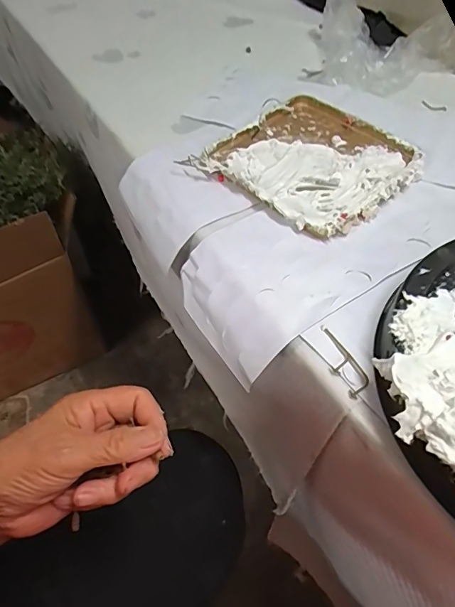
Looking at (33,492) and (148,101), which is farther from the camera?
(148,101)

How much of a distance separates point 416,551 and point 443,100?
0.57 m

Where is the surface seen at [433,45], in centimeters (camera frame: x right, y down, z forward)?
(30.1, -37.7, 63.3)

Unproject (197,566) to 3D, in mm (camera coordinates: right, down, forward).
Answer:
(-31, 268, 441)

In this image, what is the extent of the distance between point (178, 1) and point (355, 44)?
0.38m

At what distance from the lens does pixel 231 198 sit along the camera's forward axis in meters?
0.48

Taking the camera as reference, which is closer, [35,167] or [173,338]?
[35,167]

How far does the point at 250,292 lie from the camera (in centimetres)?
40.0

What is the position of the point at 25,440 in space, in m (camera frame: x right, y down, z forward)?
(-0.122, 0.083, 0.262)

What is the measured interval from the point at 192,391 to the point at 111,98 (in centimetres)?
69.5

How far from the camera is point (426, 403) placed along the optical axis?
0.927 ft

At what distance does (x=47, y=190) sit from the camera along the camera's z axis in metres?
0.80

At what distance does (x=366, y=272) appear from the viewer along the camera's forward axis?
40.5 cm

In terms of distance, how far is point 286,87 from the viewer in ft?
1.99

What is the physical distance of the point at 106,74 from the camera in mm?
713

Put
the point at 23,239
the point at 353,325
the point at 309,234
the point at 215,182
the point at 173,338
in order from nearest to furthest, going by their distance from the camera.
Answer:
the point at 353,325 < the point at 309,234 < the point at 215,182 < the point at 23,239 < the point at 173,338

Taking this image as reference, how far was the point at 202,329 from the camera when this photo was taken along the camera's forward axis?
431 millimetres

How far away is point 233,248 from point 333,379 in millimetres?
164

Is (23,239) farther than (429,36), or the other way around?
(23,239)

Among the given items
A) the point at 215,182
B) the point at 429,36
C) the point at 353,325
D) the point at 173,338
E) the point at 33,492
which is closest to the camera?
the point at 33,492

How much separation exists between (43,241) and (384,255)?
64.3 centimetres

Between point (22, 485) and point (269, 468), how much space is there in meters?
0.37

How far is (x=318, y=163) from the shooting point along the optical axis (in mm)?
508
